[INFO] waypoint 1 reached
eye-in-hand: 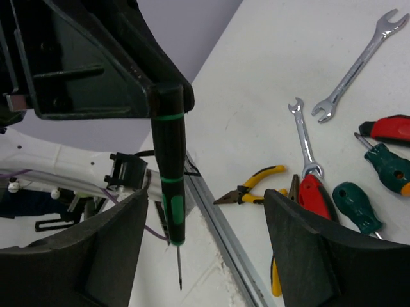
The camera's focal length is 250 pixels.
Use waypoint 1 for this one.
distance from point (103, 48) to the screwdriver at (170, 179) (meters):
0.071
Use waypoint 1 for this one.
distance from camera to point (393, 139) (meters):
0.273
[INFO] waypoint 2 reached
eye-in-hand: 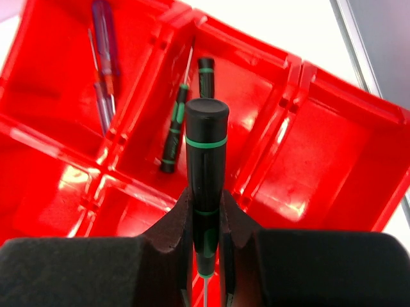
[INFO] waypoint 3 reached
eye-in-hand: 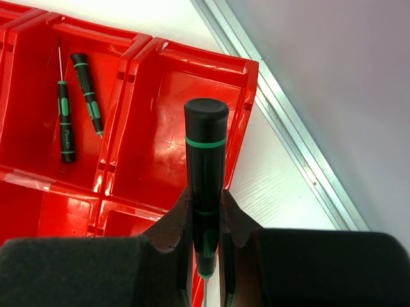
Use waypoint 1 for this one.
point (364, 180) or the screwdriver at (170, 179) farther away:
point (364, 180)
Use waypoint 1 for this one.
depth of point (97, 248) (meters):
0.081
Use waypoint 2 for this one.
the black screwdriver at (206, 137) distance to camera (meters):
0.099
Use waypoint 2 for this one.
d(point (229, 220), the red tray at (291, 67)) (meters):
0.179
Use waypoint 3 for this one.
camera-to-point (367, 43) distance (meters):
0.167
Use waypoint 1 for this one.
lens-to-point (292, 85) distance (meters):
0.427
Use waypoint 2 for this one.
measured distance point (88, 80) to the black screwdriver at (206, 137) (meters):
0.247
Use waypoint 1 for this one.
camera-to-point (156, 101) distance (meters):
0.109
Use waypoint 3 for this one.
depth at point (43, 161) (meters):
0.310
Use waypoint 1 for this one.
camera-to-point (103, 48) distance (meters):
0.117
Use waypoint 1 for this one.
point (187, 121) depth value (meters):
0.675
